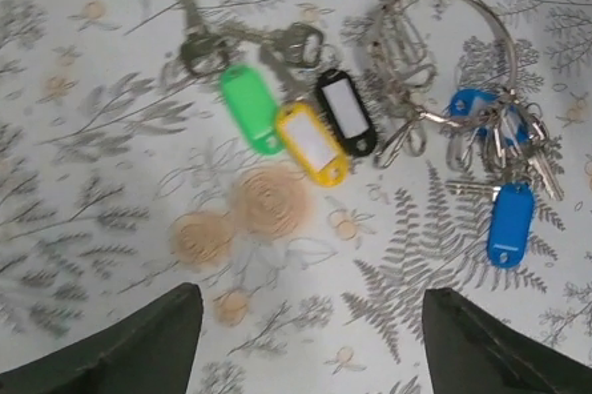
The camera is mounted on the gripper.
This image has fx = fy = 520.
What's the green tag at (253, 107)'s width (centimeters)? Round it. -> 2 centimeters
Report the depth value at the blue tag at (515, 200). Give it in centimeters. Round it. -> 29 centimeters
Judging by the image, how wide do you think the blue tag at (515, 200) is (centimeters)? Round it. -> 2 centimeters
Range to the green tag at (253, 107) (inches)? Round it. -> 10 inches
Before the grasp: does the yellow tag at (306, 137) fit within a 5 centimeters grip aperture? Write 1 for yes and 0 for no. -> 1
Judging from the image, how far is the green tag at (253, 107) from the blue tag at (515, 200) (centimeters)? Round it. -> 15 centimeters
